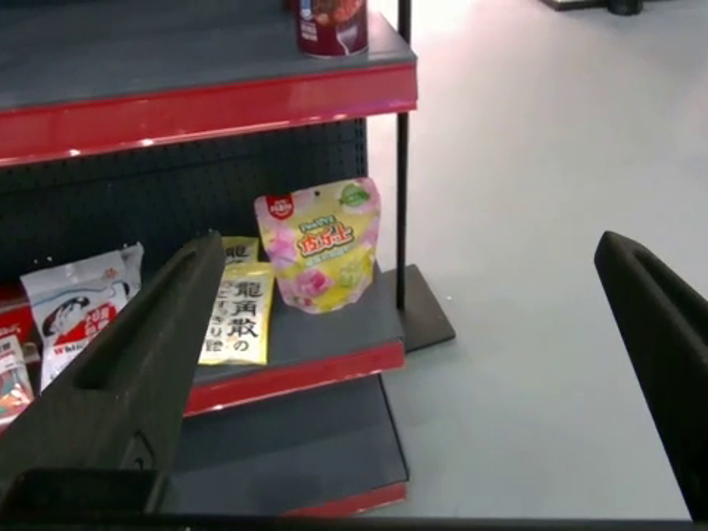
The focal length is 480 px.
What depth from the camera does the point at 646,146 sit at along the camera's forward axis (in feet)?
6.581

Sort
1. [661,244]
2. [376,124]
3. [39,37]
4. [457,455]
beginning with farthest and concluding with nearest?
[376,124], [661,244], [457,455], [39,37]

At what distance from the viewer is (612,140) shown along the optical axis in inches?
79.78

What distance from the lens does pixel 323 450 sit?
1029 mm

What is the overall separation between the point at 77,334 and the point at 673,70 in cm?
294.8

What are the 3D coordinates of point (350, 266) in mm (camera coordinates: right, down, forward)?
(-3, 2, 729)

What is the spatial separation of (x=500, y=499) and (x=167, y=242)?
0.880 meters

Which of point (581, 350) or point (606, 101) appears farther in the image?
point (606, 101)

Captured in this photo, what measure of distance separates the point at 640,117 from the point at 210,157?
2.113 meters

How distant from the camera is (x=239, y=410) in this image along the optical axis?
1.094m

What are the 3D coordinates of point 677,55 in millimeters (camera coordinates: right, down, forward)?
(1777, -1152, 2589)

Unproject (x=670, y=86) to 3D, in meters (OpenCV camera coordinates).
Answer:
(1.573, -0.889, 2.346)

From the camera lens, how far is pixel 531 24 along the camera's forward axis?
9.377 feet

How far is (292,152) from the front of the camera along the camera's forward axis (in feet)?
2.643

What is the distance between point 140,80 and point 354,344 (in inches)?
17.66

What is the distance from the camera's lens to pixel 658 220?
67.76 inches

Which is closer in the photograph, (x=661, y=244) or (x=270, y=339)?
(x=270, y=339)

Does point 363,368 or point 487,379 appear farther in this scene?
point 487,379

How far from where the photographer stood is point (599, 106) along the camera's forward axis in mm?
2203

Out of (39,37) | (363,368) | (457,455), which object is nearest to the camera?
(39,37)

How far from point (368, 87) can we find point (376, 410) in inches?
32.37

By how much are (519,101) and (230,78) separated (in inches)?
84.10

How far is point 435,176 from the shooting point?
1.880m
